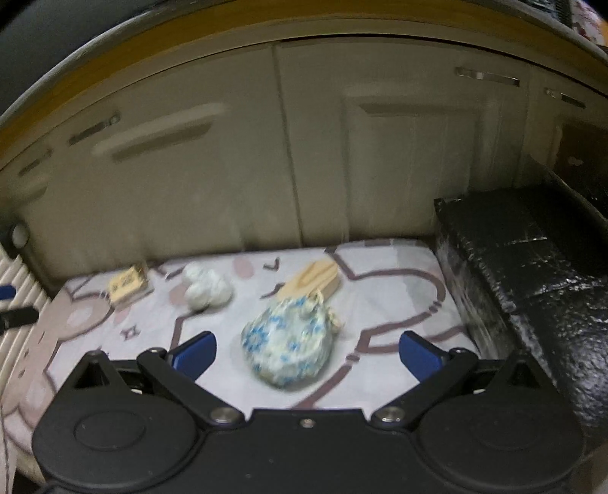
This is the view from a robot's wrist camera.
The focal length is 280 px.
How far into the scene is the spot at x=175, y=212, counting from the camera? Approximately 37.4 cm.
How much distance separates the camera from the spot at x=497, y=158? Somewhere near 32.0 cm.
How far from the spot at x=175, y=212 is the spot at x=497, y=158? Estimated: 47.4 cm.
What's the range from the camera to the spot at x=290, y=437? That's 5.0 cm.
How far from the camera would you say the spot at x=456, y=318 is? About 29.6 cm from the camera.
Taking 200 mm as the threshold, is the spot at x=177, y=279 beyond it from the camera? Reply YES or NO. YES
